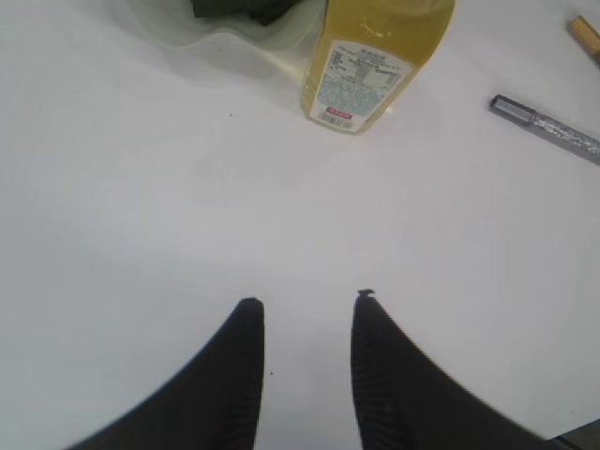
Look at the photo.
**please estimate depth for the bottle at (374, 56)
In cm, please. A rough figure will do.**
23 centimetres

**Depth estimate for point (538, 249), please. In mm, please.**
355 millimetres

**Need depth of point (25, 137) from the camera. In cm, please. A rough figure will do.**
32 centimetres

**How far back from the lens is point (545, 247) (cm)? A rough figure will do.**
36 centimetres

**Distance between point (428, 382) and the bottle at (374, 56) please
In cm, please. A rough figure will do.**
18 centimetres

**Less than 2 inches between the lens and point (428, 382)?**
no

